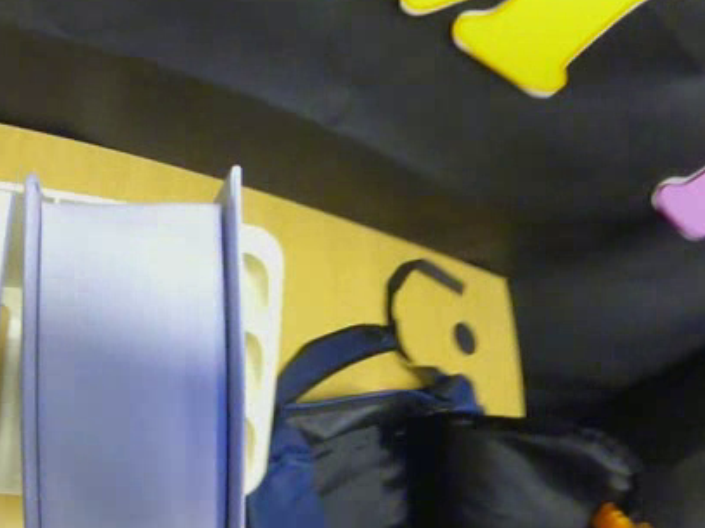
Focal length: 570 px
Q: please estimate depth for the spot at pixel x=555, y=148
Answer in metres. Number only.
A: 0.625
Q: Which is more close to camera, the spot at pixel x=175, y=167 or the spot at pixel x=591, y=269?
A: spot at pixel x=175, y=167
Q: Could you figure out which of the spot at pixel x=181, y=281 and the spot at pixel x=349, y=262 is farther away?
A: spot at pixel x=349, y=262
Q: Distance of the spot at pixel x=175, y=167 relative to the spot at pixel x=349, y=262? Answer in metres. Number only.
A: 0.266
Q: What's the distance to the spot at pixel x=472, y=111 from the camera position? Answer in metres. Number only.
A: 0.599
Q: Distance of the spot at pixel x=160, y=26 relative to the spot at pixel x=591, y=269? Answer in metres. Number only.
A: 0.675
